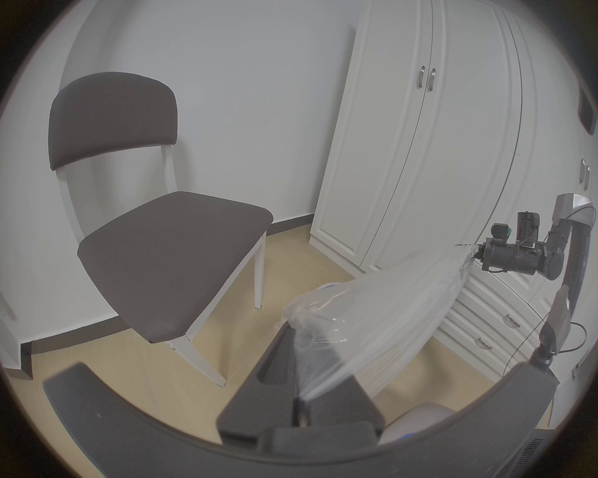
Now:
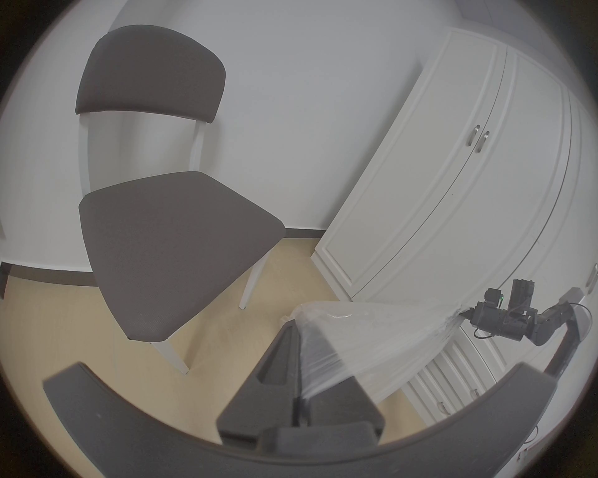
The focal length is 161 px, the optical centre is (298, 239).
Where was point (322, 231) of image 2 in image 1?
[312, 215]
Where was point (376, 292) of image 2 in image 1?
[380, 252]
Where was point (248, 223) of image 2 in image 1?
[235, 218]
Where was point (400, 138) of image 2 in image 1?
[354, 102]
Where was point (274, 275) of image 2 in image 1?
[279, 268]
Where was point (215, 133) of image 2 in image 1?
[182, 153]
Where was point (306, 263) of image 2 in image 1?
[306, 249]
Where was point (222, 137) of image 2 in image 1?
[189, 155]
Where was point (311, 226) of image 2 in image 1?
[300, 213]
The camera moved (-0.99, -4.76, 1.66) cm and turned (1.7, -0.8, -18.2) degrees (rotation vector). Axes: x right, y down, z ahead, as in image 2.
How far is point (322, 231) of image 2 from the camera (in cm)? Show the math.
Same point in image 1: (312, 215)
Lens distortion: small
Without the rotation = (312, 215) rotated by (-1.7, 0.8, 18.2) degrees = (320, 226)
Parallax in y = 226 - 231 = -5 px, too small to triangulate
Depth ≈ 133.9 cm
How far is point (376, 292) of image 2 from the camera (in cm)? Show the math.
Same point in image 1: (380, 252)
Lens distortion: too large to triangulate
Depth ≈ 73.2 cm
